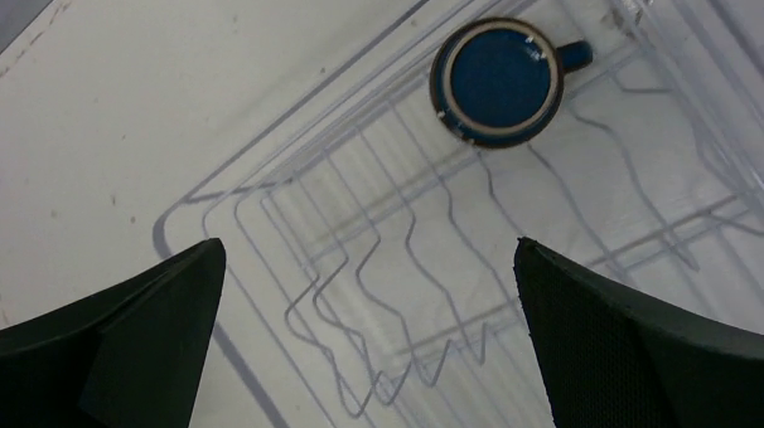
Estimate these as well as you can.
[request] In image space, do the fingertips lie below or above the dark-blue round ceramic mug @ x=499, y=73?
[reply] below
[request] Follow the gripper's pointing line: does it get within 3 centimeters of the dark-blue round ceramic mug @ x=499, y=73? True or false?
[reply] false
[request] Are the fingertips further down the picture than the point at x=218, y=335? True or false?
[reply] false
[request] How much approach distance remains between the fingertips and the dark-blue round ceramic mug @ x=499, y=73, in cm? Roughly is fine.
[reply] about 10 centimeters
